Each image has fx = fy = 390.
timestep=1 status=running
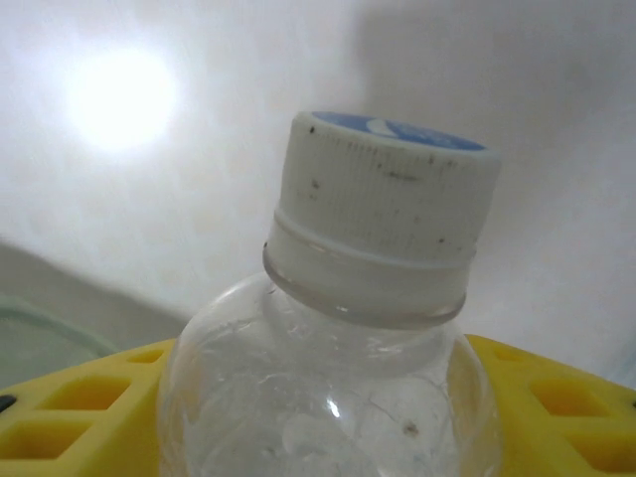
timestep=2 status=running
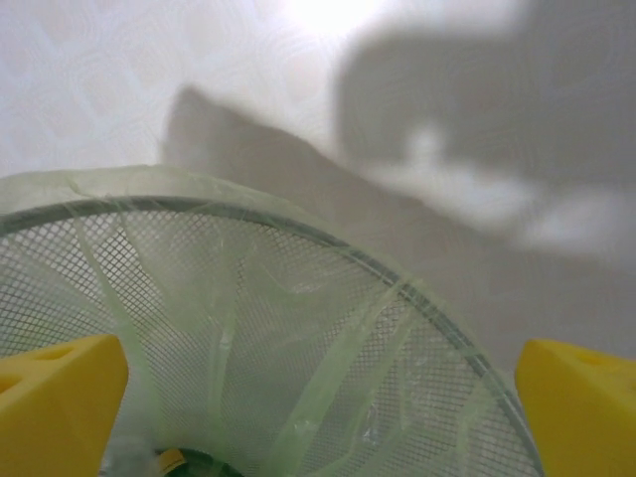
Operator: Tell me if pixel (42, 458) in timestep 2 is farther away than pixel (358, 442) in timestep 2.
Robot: No
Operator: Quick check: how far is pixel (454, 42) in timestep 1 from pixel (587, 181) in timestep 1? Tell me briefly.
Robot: About 26.7 cm, straight-line.
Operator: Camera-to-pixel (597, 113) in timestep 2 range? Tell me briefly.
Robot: That's 20.9 cm.
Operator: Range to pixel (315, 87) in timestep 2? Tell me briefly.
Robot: Maybe 23.3 cm.
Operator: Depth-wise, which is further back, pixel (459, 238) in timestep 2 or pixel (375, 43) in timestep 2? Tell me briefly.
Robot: Pixel (459, 238) in timestep 2.
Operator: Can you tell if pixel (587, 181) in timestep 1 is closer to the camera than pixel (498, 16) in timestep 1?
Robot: No
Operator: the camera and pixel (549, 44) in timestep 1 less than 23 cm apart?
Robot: No
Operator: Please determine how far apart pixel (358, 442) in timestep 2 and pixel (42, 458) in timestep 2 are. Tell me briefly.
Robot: Close to 19.7 cm.
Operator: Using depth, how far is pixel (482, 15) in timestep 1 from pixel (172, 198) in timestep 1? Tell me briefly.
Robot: Best guess: 35.2 cm.
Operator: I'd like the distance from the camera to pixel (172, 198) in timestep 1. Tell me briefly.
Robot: Somewhere near 38.1 cm.
